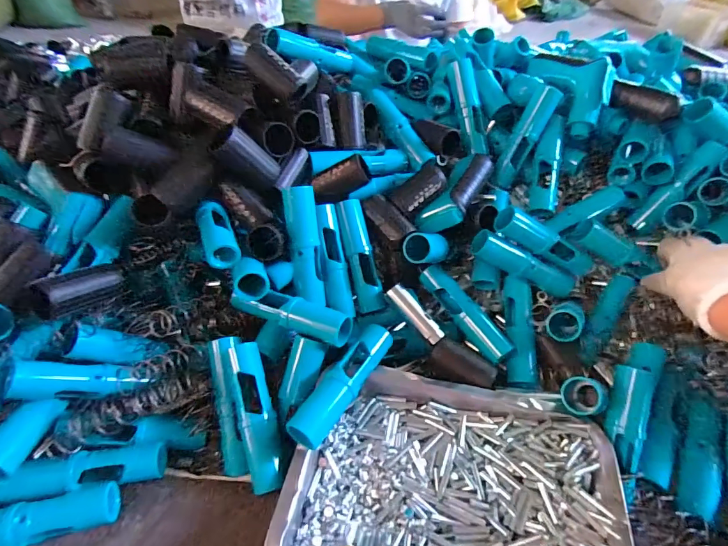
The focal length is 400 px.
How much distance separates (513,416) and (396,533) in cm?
13.9

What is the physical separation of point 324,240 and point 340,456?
0.20m

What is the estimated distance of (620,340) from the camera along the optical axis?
43.9 cm

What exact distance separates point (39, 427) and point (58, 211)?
19.9 centimetres

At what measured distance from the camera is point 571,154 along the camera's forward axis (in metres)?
0.49

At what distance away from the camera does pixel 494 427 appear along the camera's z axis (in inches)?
13.88

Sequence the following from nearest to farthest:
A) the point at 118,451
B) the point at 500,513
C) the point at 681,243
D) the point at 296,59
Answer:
the point at 500,513
the point at 118,451
the point at 681,243
the point at 296,59

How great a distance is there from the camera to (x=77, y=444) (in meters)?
0.33

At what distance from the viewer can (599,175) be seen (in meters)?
0.49

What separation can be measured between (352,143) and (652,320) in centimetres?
37.1

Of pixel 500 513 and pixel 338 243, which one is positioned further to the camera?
pixel 338 243

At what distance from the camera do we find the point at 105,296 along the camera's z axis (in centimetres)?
35.8

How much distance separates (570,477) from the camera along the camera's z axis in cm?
32.3

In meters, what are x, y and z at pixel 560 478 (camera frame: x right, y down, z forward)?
(0.156, 0.164, 0.322)

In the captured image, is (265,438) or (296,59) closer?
(265,438)

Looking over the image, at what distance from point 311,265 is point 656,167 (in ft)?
1.37

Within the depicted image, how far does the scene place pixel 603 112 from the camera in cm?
47.6

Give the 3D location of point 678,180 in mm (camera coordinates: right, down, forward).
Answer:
(364, -108, 469)

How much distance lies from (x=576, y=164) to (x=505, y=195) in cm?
9.9

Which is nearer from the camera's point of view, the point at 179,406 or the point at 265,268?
the point at 179,406

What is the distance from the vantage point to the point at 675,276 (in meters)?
0.39

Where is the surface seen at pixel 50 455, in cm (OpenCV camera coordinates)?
(-24.6, 14.3, 31.9)

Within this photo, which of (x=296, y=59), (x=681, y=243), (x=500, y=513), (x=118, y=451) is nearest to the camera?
(x=500, y=513)
